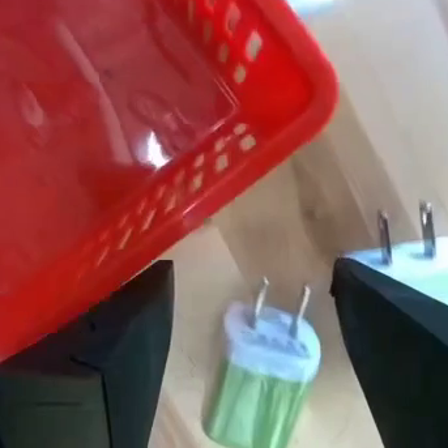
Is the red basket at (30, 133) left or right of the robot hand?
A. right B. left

B

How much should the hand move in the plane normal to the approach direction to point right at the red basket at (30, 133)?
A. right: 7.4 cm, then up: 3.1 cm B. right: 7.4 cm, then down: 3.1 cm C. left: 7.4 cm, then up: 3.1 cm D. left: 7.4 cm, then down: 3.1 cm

C

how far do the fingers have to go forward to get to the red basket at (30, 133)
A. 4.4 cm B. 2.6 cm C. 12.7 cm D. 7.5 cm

A

